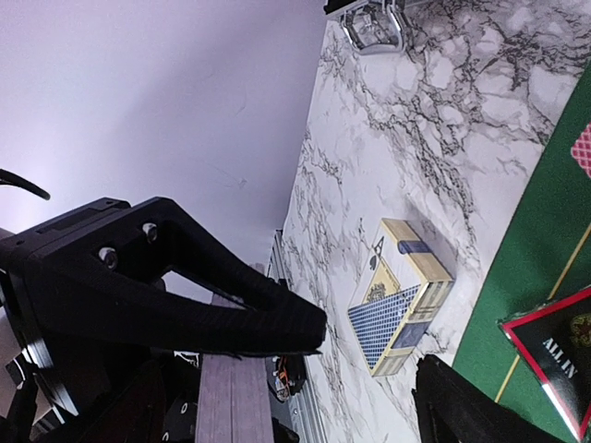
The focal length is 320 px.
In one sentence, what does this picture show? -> It shows a black gripper over a marble-patterned surface that holds a small patterned box and a green mat with a few items on it.
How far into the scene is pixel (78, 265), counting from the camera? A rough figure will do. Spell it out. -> Seven centimetres.
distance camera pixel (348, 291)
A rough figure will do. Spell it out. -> Twenty-nine centimetres.
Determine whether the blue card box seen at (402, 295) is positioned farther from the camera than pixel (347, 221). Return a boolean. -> False
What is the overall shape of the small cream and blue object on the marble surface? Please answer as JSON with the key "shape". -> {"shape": "rectangular box"}
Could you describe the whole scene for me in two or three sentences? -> A black robotic gripper reaches in from the left over a white surface with grey marble veining. A small cream, blue and tan box sits on the surface, next to a green mat with a yellow line and a dark, red-edged item on it. A plain pale wall or backdrop fills the upper left, and a clear, glassy object is partly visible at the top.
